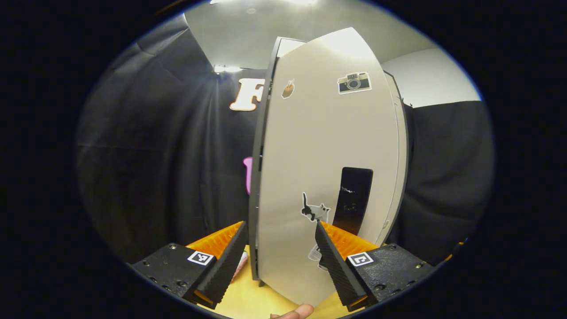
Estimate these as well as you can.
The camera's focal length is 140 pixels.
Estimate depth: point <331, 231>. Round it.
12 cm
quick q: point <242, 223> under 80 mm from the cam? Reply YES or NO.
NO
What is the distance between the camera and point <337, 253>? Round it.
8 cm
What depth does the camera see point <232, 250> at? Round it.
9 cm
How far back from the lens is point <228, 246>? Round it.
9 cm
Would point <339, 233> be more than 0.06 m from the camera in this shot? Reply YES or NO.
YES
